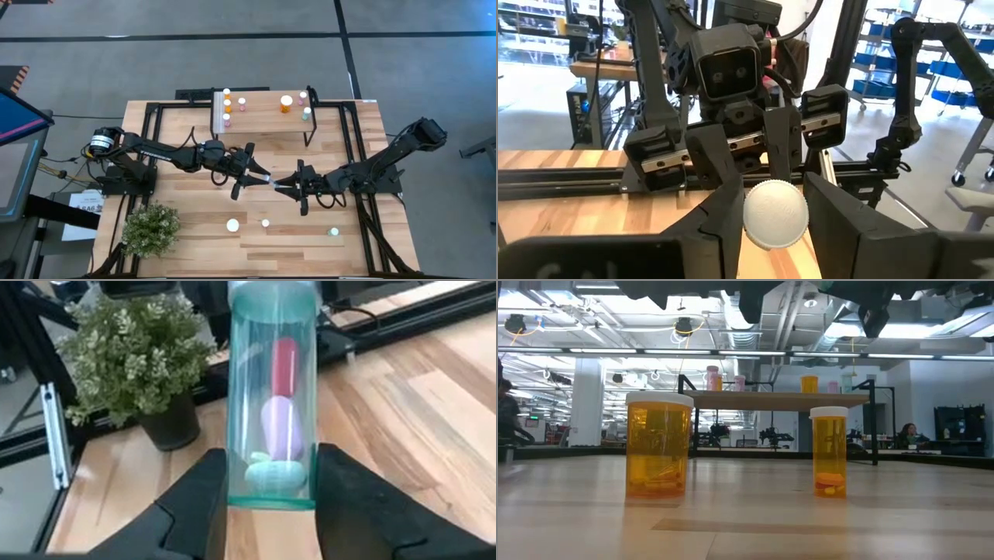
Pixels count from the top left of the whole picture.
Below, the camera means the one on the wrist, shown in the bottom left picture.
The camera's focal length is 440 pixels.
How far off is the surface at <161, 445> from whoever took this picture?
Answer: about 577 millimetres
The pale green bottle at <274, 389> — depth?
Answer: about 106 millimetres
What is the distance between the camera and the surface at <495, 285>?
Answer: about 674 millimetres
